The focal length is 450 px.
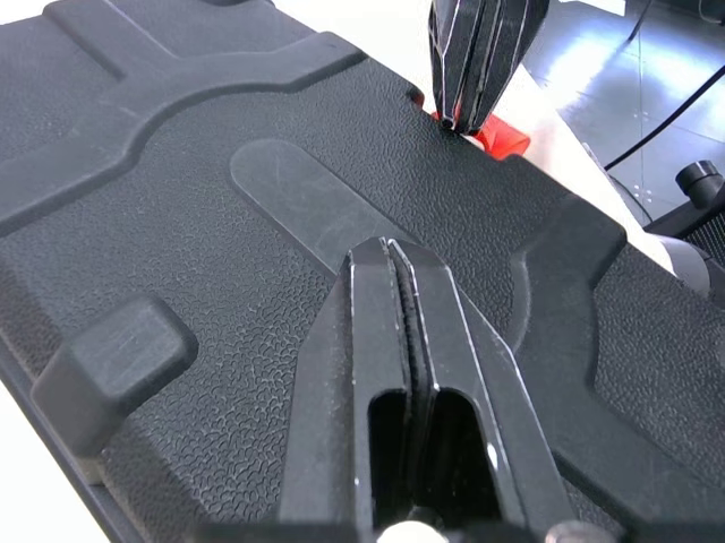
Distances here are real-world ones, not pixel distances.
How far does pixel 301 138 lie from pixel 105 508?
4.20 inches

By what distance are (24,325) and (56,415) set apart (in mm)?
21

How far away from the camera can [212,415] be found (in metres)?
0.091

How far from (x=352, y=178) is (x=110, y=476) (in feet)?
0.306

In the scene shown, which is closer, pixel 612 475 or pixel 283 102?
pixel 612 475

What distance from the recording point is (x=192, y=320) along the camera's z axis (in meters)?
0.100

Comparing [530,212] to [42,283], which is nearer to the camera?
[42,283]

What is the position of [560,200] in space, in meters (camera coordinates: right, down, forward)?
(0.062, -0.022, 0.139)

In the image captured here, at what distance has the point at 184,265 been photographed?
10.6cm

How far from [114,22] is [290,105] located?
3.04 inches

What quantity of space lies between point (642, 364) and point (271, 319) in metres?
0.090

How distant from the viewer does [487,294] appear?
0.363 feet

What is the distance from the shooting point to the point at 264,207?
0.119m

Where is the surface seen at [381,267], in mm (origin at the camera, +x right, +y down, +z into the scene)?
(3, -1, 75)

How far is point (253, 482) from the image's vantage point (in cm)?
8.5

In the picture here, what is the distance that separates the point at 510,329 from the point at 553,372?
0.013 metres

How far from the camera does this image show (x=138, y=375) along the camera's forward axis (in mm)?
91

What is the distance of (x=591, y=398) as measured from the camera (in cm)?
9.9

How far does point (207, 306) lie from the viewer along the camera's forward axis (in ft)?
0.335

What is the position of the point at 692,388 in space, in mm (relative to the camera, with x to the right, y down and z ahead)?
(80, 28, 106)
